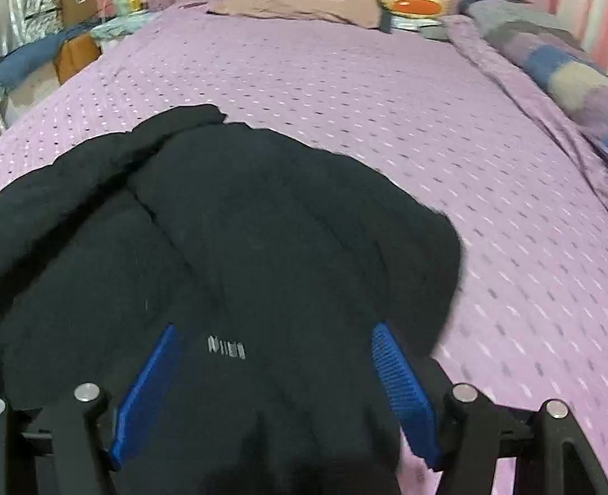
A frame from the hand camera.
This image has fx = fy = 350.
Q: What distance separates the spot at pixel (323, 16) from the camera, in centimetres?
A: Estimated at 118.5 cm.
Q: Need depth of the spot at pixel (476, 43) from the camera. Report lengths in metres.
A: I'd estimate 1.026 m.
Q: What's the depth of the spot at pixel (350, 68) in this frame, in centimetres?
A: Looks like 79.8 cm.
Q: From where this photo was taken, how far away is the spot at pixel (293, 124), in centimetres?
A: It's about 58.1 cm away.
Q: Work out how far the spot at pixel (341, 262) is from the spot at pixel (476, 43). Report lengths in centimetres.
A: It comes to 122.4 cm.
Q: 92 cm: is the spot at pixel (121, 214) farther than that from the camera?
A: No.
